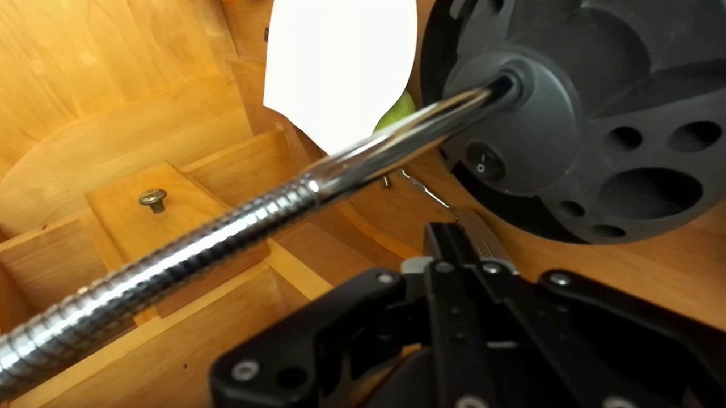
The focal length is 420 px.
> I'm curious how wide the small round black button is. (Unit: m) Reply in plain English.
It measures about 0.022m.
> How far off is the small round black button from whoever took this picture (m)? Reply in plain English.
Looks like 0.196m.
